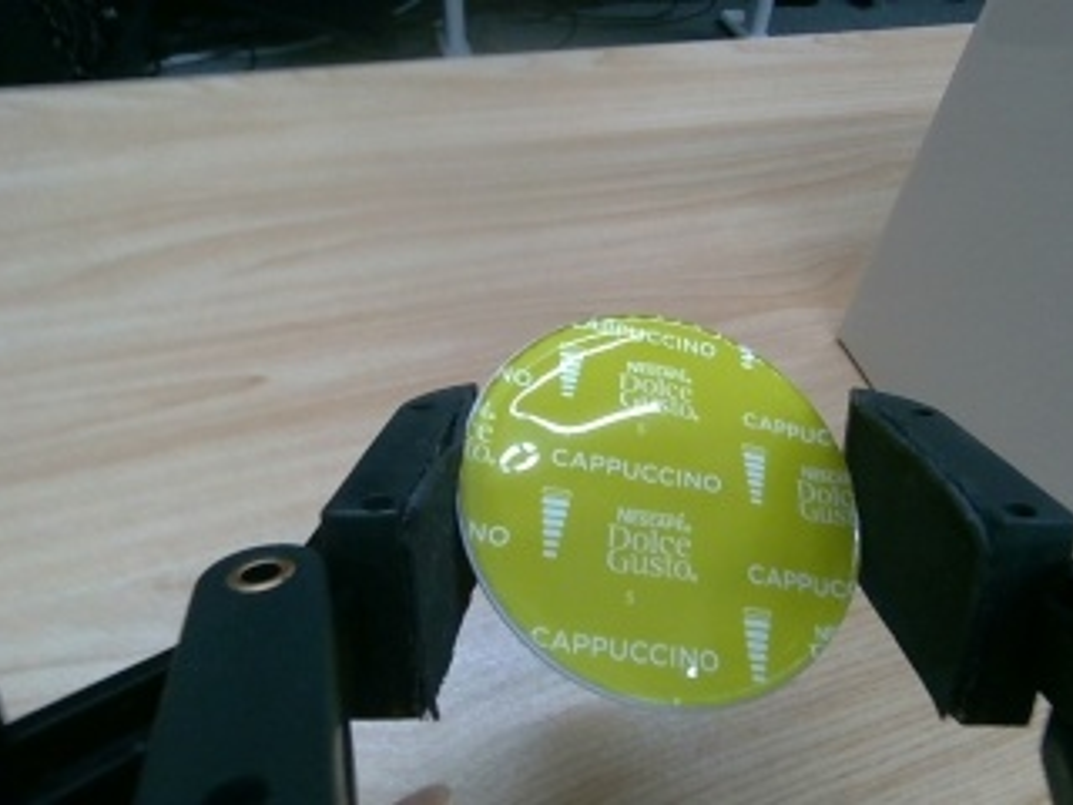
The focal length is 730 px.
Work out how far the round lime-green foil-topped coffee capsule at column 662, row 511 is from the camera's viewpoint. 0.078 m or so.
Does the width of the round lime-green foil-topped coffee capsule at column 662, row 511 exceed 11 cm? Nope.
